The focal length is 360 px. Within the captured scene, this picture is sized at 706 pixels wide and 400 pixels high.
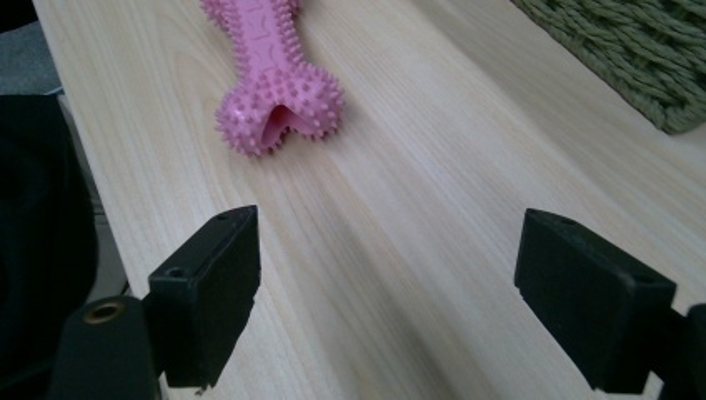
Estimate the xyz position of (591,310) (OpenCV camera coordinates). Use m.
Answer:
(0.048, 0.022, 0.072)

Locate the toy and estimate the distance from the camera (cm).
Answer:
(278, 92), 15.6 cm

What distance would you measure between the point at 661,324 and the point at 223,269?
83mm

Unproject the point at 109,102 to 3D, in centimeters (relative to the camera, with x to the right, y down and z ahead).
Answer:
(-13.8, -5.5, 20.3)

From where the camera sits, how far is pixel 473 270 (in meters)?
0.145

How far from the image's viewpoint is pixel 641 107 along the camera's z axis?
16.1 centimetres

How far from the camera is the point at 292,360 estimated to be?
0.140m

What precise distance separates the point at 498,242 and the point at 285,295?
0.297ft

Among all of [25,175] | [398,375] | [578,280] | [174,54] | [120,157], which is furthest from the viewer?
[25,175]

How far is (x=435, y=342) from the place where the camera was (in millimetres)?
137

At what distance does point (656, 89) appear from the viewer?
156mm

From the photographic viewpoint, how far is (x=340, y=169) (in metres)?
0.170

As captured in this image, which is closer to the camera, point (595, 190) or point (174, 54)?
point (595, 190)

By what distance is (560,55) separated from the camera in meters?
0.179

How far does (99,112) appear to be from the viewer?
0.201 m

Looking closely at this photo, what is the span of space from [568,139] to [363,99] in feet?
0.318

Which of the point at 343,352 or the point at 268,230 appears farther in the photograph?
the point at 268,230

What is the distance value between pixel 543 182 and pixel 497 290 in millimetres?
52
